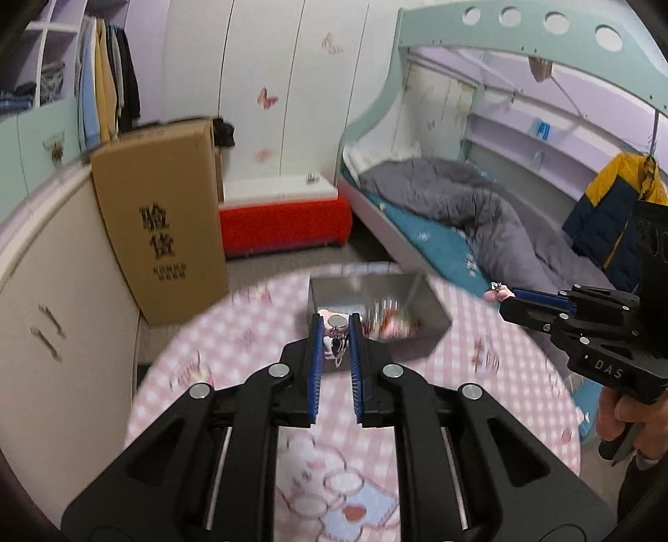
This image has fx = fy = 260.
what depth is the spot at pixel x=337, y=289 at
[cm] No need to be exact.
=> Close to 31 cm.
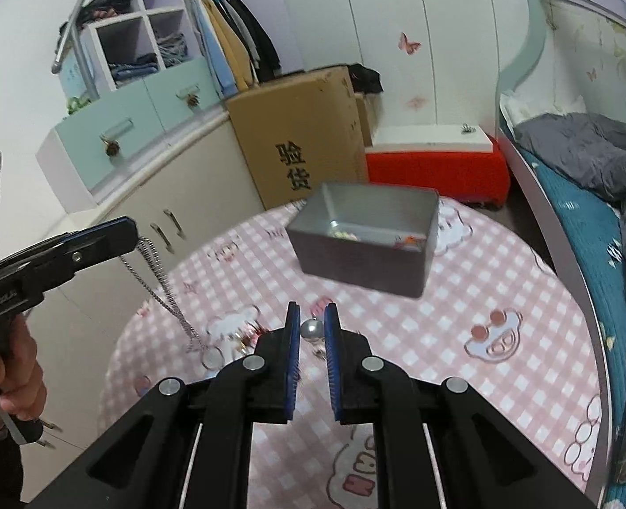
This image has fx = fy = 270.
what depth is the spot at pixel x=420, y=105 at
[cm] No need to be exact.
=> Close to 131 cm.
